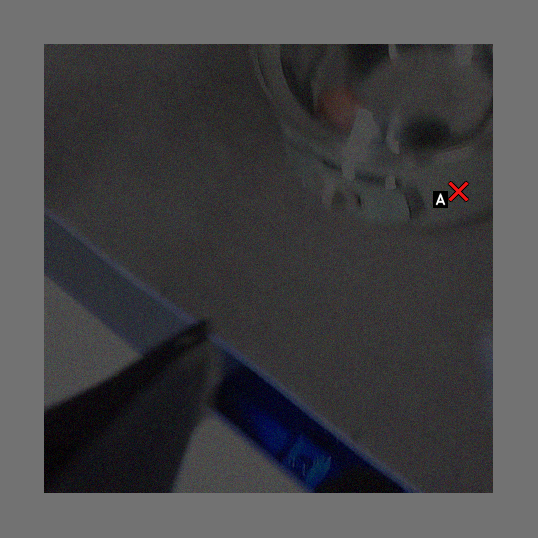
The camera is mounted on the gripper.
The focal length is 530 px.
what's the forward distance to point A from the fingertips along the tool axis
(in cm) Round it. 25
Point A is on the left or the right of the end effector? right
